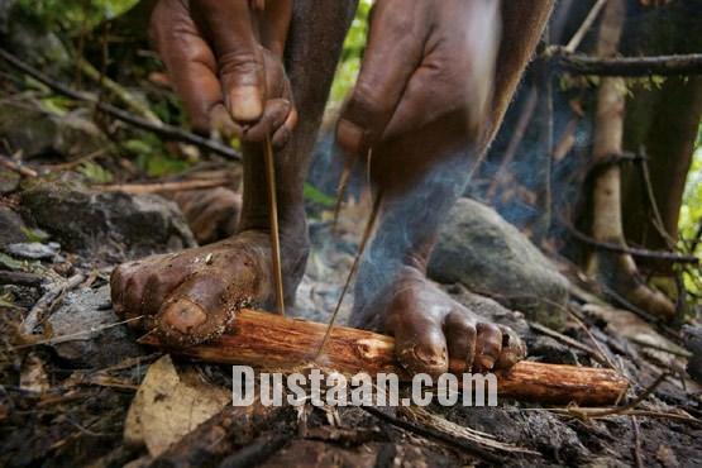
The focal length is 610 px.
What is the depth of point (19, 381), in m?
0.388
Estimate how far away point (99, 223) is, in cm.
71.2
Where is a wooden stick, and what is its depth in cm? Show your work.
Position in the image: (380, 354)
Edges: (148, 335), (622, 388)
Size in pixels = sqrt((622 - 148)^2 + (388 - 335)^2) = 477 px
Physical size ≈ 36.5 cm
Distance from the camera = focal length * physical size / size in pixels = 610 * 36.5 / 477 = 46.7 cm
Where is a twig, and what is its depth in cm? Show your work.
Position in the image: (273, 224)
Edges: (267, 135), (281, 314)
Size in pixels = sqrt((281 - 267)^2 + (314 - 135)^2) = 180 px
Physical size ≈ 12.5 cm
Distance from the camera = focal length * physical size / size in pixels = 610 * 12.5 / 180 = 42.4 cm
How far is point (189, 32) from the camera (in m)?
0.390
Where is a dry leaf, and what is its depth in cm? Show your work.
Position in the image: (170, 406)
Edges: (124, 437), (208, 383)
Size in pixels = sqrt((208 - 124)^2 + (437 - 383)^2) = 100 px
Physical size ≈ 6.2 cm
Distance from the camera = focal length * physical size / size in pixels = 610 * 6.2 / 100 = 37.8 cm
